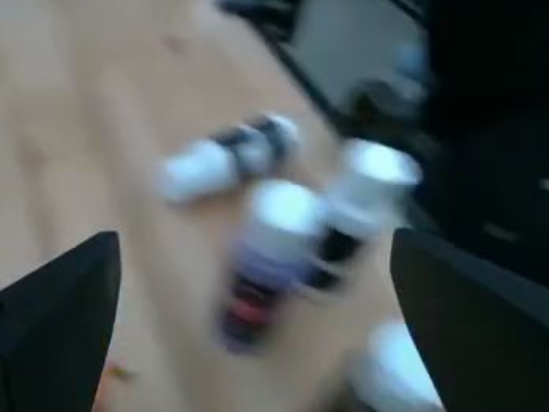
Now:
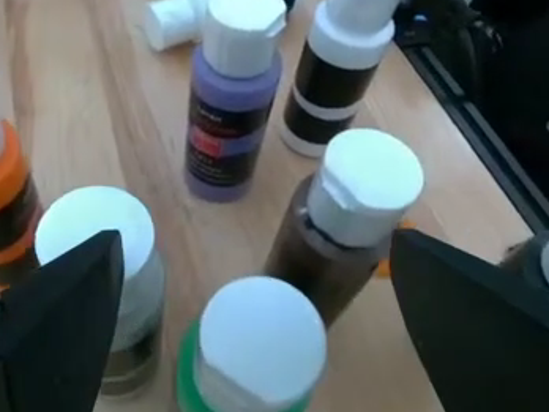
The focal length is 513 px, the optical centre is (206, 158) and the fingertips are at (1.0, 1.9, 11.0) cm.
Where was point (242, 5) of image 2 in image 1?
[281, 207]
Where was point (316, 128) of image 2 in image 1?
[326, 280]
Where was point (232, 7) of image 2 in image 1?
[276, 208]
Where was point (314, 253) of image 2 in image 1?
out of view
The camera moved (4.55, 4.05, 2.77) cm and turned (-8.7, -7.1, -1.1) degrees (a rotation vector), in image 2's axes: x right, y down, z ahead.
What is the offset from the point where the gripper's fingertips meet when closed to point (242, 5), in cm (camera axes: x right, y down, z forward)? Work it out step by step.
Match in image 1: (281, 207)
Lens distortion: small
With the camera's turn undone = (281, 207) rotated by (8.7, 7.1, 1.1) degrees = (347, 131)
Shift in y = 131 - 5 = 126 px
Pixels from centre = 131 - 158 = -27 px
Depth = (focal length · move down - pixels from centre · move ahead) / shift = (513 · 4.05 - (-27) · 2.77) / 126 = (2077.65 - (-74.79)) / 126 = 2152.44 / 126 = 17.1 cm
Right of the camera = (x - centre x) · depth / focal length = (242 - 206) · 17.1 / 513 = 1.2 cm
Down from the camera = (y - centre y) · depth / focal length = (5 - 158) · 17.1 / 513 = -5.1 cm
From the fingertips = (right, down, depth) - fingertips = (1.2, -5.1, 17.1) - (1.0, 1.9, 11.0) = (0.2, -7.0, 6.1) cm
Between the fingers? no
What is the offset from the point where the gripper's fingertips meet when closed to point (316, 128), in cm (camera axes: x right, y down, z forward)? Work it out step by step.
Match in image 1: (326, 280)
Lens distortion: small
With the camera's turn undone = (326, 280) rotated by (8.7, 7.1, 1.1) degrees = (390, 206)
Shift in y = 206 - 128 = 78 px
Pixels from centre = 206 - 158 = 48 px
Depth = (focal length · move down - pixels from centre · move ahead) / shift = (513 · 4.05 - 48 · 2.77) / 78 = (2077.65 - 132.96) / 78 = 1944.69 / 78 = 24.9 cm
Right of the camera = (x - centre x) · depth / focal length = (316 - 206) · 24.9 / 513 = 5.3 cm
Down from the camera = (y - centre y) · depth / focal length = (128 - 158) · 24.9 / 513 = -1.5 cm
From the fingertips = (right, down, depth) - fingertips = (5.3, -1.5, 24.9) - (1.0, 1.9, 11.0) = (4.3, -3.4, 13.9) cm
Between the fingers? no
